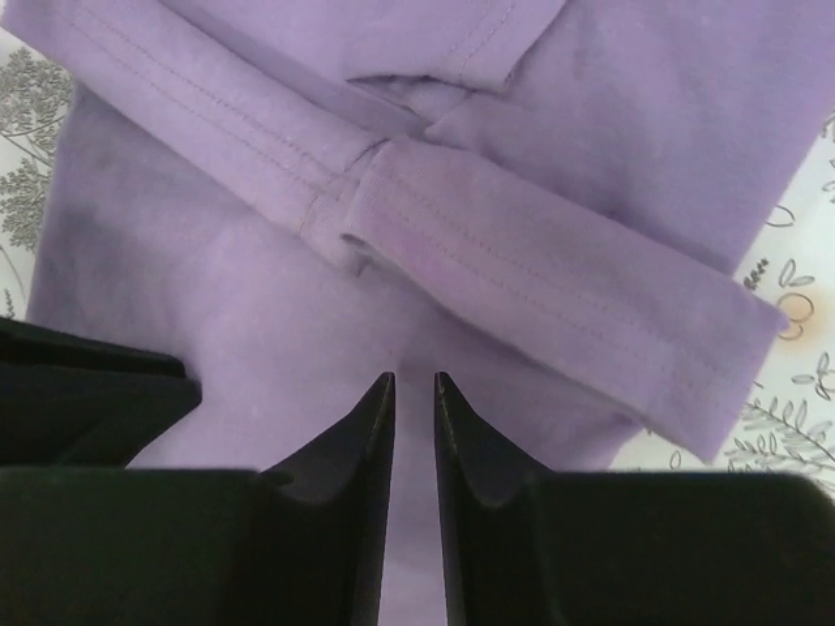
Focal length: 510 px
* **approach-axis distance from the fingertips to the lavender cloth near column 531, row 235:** 1.9 cm
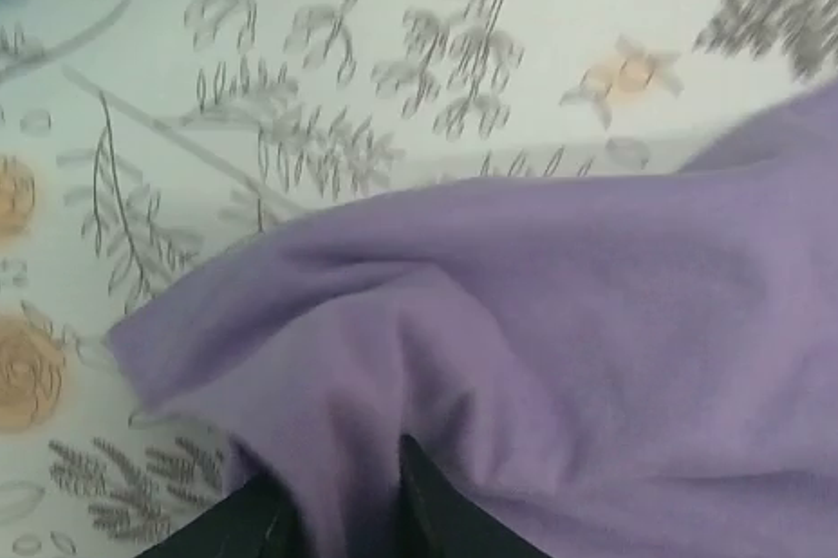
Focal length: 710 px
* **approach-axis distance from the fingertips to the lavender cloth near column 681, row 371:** 1.6 cm
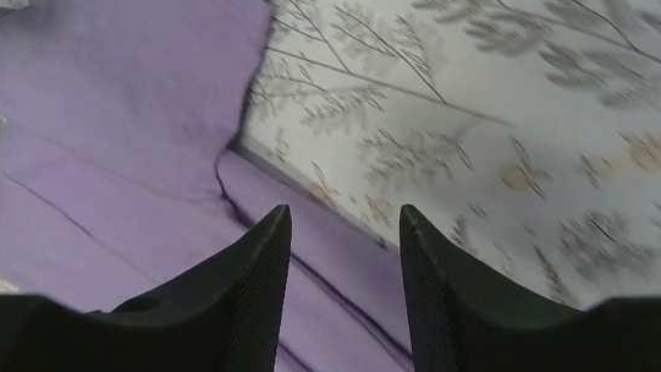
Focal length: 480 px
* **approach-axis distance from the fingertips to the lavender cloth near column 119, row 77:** 12.7 cm
